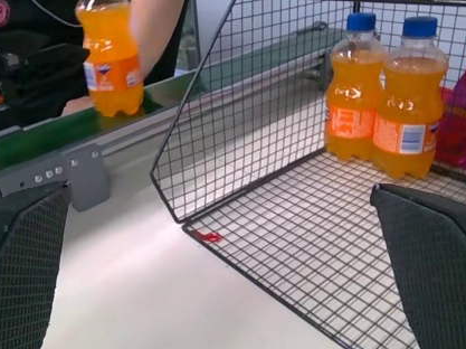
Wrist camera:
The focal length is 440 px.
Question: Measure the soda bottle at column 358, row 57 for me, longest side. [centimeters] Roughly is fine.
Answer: 16 cm

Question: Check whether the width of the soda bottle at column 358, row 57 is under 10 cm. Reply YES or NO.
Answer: YES

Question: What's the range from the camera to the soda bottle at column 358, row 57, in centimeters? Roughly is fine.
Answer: 45 cm

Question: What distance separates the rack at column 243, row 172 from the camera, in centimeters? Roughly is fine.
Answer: 50 cm

